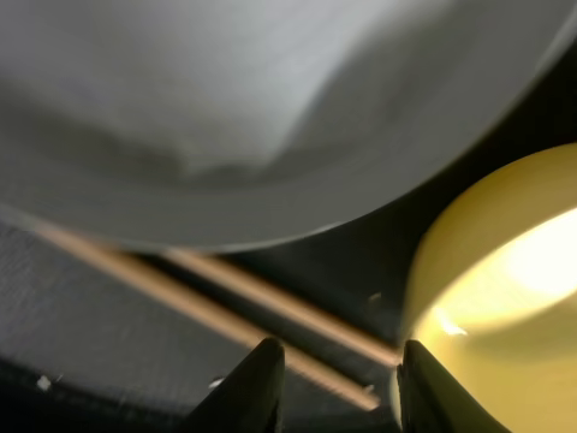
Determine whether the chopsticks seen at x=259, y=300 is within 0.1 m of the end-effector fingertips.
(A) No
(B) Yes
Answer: B
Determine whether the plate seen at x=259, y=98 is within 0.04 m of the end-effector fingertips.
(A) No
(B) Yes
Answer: A
